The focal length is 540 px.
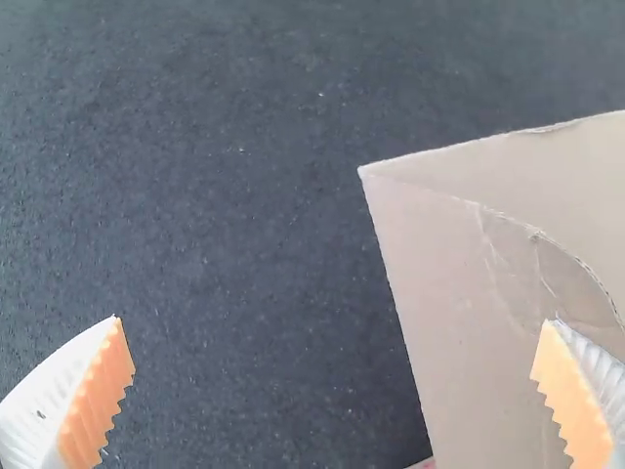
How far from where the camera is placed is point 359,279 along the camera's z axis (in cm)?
28.5

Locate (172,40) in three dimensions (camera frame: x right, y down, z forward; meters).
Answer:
(-0.104, -0.129, 0.305)

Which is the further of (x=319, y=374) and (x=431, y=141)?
(x=431, y=141)

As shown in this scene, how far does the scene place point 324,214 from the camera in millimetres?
292

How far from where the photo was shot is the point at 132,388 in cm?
24.1

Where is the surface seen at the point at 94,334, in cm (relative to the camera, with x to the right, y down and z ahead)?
(-5.8, 2.2, 11.6)

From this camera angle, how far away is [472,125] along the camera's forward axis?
333 mm

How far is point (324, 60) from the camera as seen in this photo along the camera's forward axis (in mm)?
324

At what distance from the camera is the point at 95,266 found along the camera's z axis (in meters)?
0.255

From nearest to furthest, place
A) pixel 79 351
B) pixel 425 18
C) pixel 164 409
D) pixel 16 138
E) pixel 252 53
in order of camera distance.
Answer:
pixel 79 351 < pixel 164 409 < pixel 16 138 < pixel 252 53 < pixel 425 18

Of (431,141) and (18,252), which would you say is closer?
(18,252)

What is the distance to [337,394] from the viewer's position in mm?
264

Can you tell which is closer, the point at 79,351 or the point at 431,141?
the point at 79,351

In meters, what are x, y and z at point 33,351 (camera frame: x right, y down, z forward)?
(-0.158, 0.056, 0.233)

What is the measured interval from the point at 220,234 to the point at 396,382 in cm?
12.0

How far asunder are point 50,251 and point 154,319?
0.233 ft

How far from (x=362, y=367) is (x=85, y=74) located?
23.9 centimetres

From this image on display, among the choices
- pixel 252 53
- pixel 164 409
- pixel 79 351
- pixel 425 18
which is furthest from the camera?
pixel 425 18

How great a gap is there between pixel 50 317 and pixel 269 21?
0.748 feet

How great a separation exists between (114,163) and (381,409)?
0.196 metres

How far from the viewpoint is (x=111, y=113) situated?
282 mm

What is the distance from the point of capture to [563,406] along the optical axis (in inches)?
4.29

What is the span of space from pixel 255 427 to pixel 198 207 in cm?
11.7
